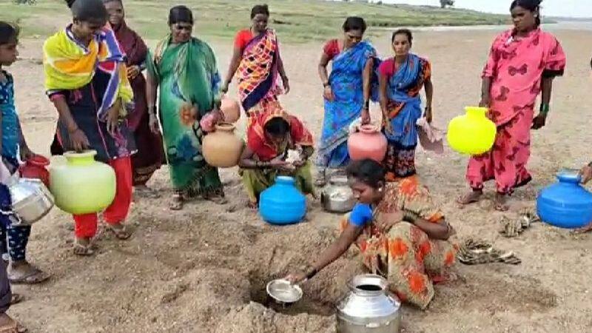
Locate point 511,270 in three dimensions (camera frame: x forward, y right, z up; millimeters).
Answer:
(4238, 1328, -640)

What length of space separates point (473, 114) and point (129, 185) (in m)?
2.51

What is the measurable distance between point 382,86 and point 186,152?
166cm

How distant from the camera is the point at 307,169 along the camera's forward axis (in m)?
5.35

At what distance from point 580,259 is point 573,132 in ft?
13.6

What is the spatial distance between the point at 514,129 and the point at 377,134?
1.04 metres

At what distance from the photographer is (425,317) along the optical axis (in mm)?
3604

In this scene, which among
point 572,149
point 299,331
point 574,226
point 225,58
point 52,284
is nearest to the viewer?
point 299,331

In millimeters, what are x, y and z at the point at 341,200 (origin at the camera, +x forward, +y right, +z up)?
(5246, 347, -262)

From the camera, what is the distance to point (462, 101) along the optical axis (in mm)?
10734

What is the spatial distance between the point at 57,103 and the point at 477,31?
30.8 metres

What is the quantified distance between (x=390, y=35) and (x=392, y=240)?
81.1ft

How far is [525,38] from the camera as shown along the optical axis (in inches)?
201

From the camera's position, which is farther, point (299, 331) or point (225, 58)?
point (225, 58)

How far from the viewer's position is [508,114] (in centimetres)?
521

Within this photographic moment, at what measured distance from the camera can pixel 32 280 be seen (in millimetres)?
3957

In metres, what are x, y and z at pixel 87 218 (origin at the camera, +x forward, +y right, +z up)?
(4.29, -1.30, -0.33)

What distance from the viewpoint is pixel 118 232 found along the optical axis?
4645mm

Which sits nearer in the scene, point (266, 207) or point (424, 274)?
point (424, 274)

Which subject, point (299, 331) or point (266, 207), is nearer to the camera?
point (299, 331)

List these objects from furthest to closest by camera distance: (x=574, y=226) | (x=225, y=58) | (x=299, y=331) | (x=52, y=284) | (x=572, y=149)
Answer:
(x=225, y=58), (x=572, y=149), (x=574, y=226), (x=52, y=284), (x=299, y=331)

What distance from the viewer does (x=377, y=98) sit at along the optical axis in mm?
6016

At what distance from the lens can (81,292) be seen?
12.7ft
